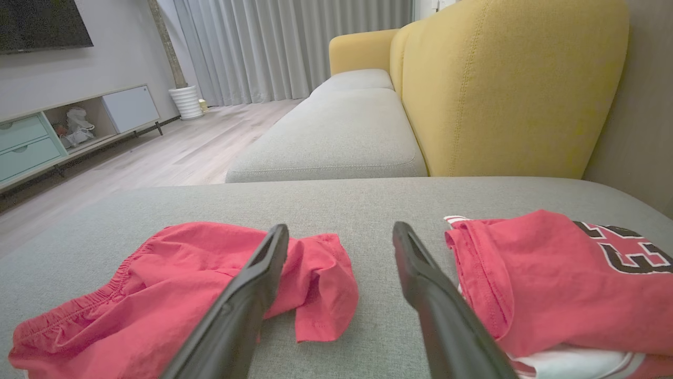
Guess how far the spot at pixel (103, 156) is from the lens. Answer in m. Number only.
2.30
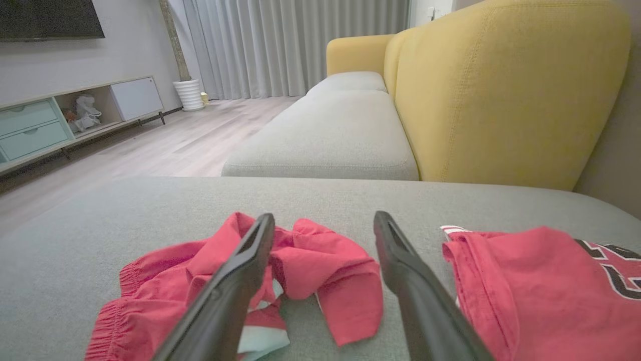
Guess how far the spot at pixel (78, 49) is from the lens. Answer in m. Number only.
2.13
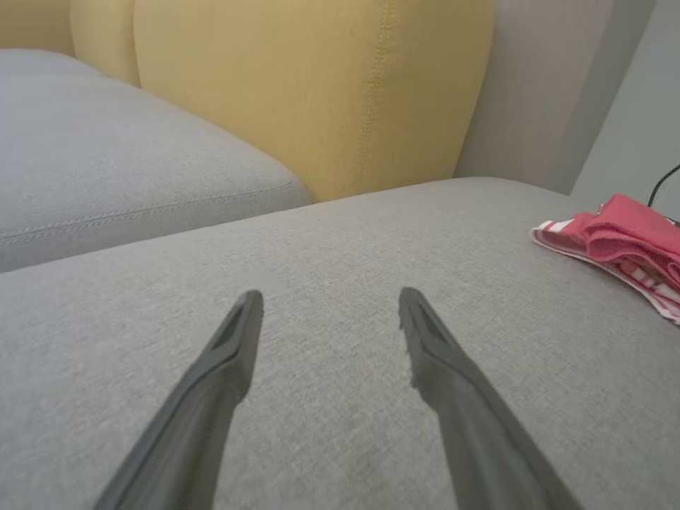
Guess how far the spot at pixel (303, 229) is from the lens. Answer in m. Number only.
0.30
